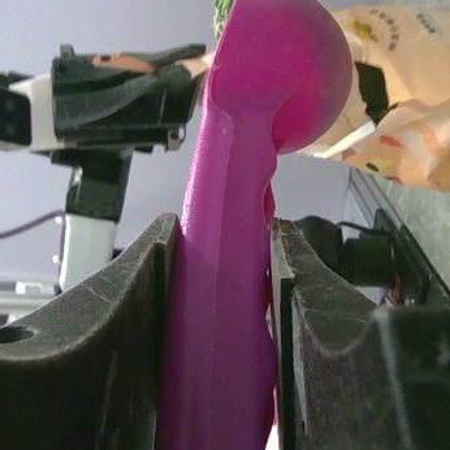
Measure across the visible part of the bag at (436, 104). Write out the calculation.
True size ≈ 11.8 cm
Endpoints: (436, 8), (436, 189)
Apparent size = 189 − 8 = 181 px
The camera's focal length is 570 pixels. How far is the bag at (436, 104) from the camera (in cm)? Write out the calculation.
Distance from the camera = focal length × true size / apparent size = 570 × 11.8 / 181 = 37.2 cm
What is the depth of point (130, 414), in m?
0.08
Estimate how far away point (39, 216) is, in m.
1.04
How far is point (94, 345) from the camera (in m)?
0.06
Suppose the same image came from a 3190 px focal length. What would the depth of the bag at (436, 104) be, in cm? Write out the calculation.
Distance from the camera = focal length × true size / apparent size = 3190 × 11.8 / 181 = 208.0 cm
